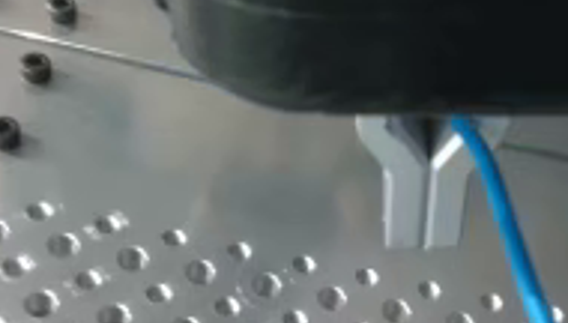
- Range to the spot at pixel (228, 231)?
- 11 inches.
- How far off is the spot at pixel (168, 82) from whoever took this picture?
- 12 inches.
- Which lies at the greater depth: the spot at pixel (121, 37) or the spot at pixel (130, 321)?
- The spot at pixel (121, 37).
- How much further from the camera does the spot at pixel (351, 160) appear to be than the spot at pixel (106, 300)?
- 2 inches.
